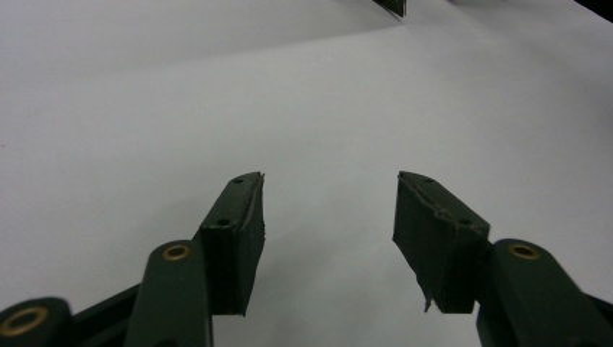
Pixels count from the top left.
How far off is the spot at pixel (127, 88) from whoever took this picture? Use cm. Around 16.4 centimeters.
Which of these two is further from the camera: the spot at pixel (476, 67), the spot at pixel (476, 18)? The spot at pixel (476, 18).
Kindly provide the distance between the spot at pixel (476, 18) and the spot at pixel (220, 31). Use cm. Around 26.0 centimeters.
